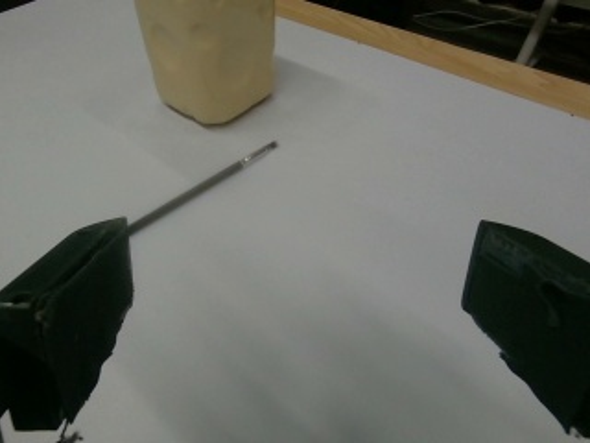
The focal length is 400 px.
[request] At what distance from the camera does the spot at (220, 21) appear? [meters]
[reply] 0.260 m.
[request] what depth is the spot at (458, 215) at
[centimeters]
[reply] 26.9 cm.
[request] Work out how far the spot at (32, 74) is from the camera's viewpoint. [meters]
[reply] 0.377 m.
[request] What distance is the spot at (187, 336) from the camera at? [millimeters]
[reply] 208 mm.
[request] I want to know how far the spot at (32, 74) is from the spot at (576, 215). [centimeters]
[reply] 47.6 cm.
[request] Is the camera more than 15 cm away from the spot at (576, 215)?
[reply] Yes.
